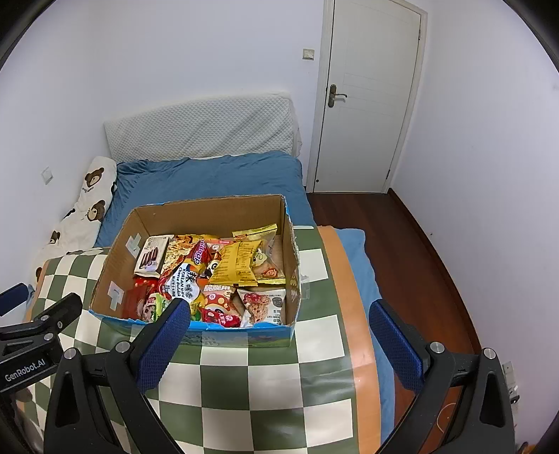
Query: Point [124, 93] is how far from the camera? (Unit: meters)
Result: 1.093 meters.
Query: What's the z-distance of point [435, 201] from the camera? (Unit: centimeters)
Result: 141.1 centimeters.
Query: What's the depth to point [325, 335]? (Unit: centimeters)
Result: 31.1 centimeters.
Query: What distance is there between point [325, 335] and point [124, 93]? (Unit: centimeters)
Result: 188.4 centimeters.
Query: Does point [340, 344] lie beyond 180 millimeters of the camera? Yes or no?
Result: Yes.
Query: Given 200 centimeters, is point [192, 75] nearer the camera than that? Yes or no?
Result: Yes.
